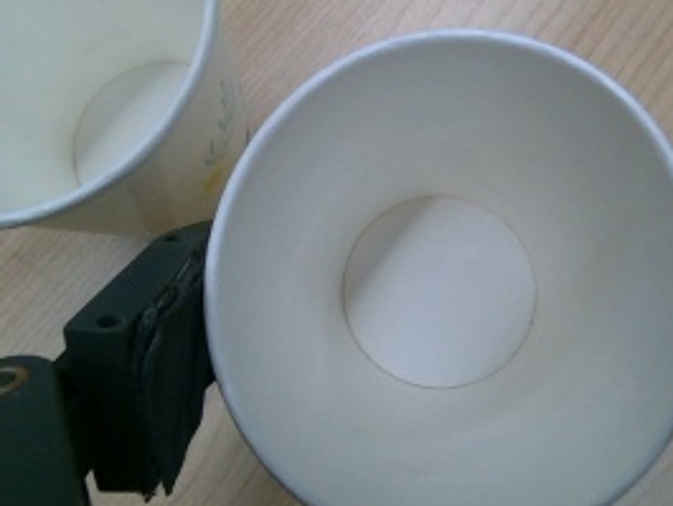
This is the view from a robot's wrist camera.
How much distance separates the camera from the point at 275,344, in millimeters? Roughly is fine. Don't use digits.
Ninety-three millimetres.
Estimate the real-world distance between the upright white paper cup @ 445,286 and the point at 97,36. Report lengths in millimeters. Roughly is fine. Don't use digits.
One hundred thirteen millimetres.
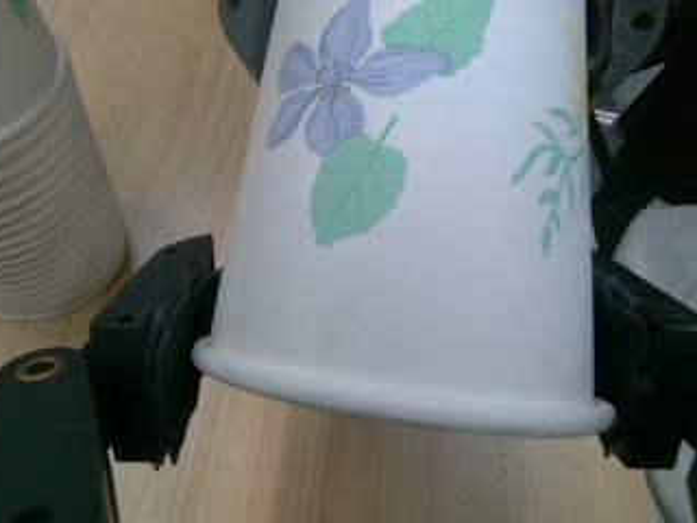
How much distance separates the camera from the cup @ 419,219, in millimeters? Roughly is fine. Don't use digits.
Fifty-nine millimetres.
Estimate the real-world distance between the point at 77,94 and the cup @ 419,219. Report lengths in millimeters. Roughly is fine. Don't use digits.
One hundred thirty-nine millimetres.
